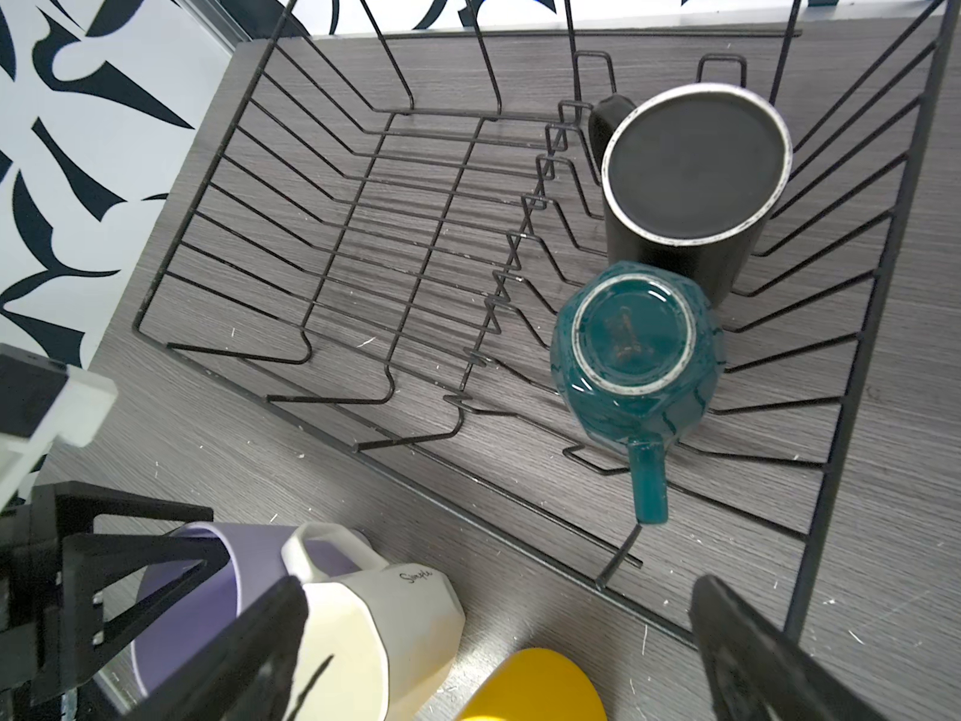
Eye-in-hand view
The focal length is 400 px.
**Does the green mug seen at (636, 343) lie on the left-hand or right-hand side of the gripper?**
Right.

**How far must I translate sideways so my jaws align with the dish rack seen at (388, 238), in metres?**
Left by 0.117 m.

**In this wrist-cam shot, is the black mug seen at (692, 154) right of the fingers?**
Yes.

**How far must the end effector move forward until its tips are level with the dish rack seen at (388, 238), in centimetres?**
34.1 cm.

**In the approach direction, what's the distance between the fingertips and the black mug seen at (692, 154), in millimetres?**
149 mm.

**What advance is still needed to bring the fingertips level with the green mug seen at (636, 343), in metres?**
0.083 m.

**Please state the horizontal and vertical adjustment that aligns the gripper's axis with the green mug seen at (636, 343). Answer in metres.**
Right by 0.050 m, then up by 0.023 m.

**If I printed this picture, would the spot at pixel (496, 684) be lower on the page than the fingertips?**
Yes.

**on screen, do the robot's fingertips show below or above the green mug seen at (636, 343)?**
Below.

